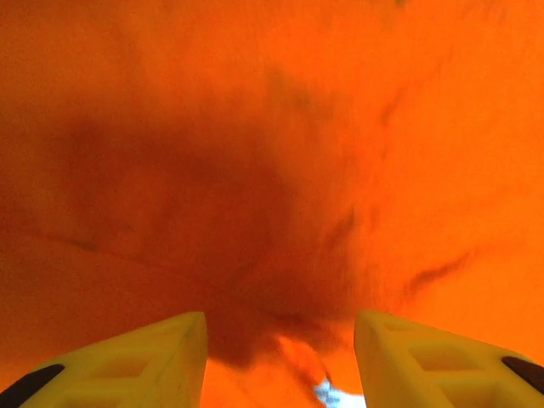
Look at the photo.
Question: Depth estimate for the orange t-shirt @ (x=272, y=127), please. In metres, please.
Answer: 0.107 m

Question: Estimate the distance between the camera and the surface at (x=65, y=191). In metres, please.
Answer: 0.095 m

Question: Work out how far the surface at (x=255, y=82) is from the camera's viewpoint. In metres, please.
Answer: 0.103 m

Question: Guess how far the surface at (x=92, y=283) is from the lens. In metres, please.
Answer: 0.100 m

